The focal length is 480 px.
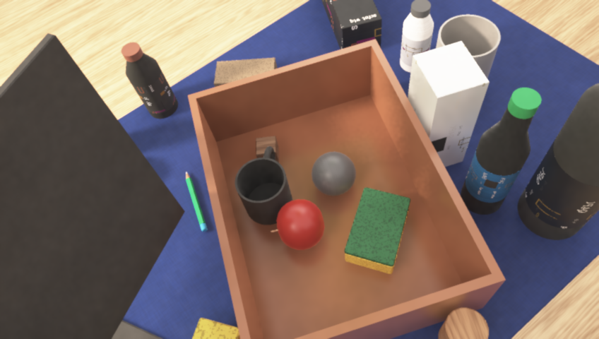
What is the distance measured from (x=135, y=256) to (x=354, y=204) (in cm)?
32.1

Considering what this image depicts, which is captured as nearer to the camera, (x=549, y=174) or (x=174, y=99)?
(x=549, y=174)

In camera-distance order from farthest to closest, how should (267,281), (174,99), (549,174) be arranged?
(174,99)
(267,281)
(549,174)

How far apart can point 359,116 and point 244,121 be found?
0.633ft

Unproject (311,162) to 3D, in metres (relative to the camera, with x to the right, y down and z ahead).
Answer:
(0.020, -0.012, 0.776)

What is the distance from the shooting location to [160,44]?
76.65 inches

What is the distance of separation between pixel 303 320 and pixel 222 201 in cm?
19.6

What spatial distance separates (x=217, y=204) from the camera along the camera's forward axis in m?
0.621

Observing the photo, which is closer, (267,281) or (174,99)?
(267,281)

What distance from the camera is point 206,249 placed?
722 millimetres

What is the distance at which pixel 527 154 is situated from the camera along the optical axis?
0.580 meters

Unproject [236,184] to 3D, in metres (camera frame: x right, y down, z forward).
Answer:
(-0.090, 0.022, 0.682)

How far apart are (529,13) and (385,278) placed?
61.01 inches

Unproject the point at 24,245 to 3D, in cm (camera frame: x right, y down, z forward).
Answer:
(-24.1, 6.7, 42.0)

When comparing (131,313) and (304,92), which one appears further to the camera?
(304,92)

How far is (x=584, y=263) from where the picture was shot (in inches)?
25.52

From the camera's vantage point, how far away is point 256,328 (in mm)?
604

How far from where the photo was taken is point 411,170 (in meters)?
0.726

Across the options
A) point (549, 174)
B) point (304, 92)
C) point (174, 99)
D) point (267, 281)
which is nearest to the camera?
point (549, 174)

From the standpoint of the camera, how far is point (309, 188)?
0.751m

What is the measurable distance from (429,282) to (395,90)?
0.272 metres

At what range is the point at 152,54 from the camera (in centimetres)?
192.3

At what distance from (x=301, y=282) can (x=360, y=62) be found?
351 mm
